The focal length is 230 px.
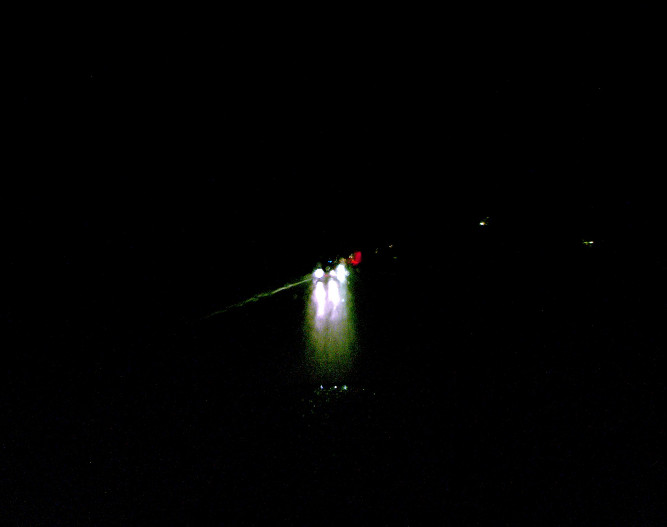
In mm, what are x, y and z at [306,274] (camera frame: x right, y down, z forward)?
(-4162, 1185, 34889)

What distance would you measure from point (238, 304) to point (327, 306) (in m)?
4.37

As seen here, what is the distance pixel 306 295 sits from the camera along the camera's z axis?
1317cm

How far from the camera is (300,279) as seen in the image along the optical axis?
2671 centimetres

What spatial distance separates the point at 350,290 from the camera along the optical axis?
1490cm

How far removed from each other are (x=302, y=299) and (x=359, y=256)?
6896 cm

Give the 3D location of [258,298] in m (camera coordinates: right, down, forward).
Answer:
(-3.93, 1.68, 12.10)

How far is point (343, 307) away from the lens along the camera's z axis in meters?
9.12

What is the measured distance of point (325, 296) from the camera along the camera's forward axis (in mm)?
12690

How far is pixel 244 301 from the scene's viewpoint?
11.6 metres

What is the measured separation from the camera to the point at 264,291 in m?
16.6

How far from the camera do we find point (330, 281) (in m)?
22.8

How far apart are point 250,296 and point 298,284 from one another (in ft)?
24.0

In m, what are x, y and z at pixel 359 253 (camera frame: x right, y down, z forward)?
(8.38, -4.13, 79.86)

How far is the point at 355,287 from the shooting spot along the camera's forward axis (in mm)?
16365
